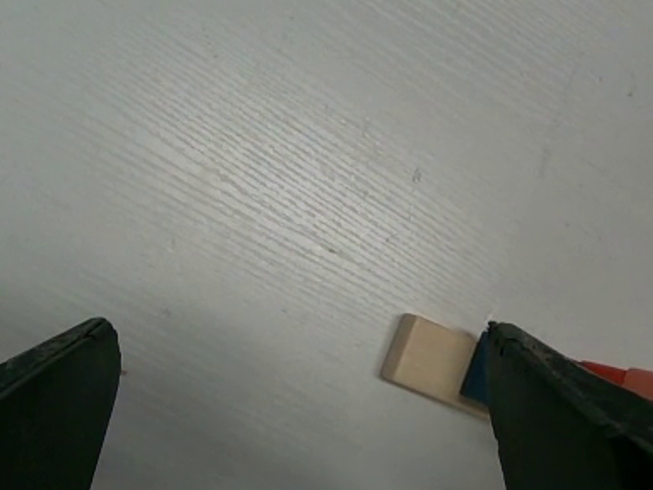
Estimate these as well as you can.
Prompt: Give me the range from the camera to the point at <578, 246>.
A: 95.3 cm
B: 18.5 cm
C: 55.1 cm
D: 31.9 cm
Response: D

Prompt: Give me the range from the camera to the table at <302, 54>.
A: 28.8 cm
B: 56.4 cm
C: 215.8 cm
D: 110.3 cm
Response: A

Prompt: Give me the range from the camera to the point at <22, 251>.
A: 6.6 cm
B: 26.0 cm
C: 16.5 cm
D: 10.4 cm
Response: B

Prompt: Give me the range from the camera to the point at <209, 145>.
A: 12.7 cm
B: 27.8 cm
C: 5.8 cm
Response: B

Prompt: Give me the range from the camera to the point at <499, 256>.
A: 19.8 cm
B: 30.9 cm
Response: B

